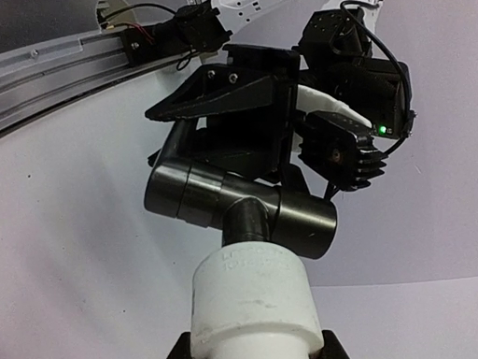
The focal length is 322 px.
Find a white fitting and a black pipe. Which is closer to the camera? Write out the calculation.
White fitting: pixel (258, 308), depth ≈ 7.4 cm
Black pipe: pixel (242, 202), depth ≈ 13.5 cm
Comparison: 7.4 < 13.5
Closer to the camera: white fitting
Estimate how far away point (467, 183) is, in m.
0.691
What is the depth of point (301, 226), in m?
0.139
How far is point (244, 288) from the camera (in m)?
0.079
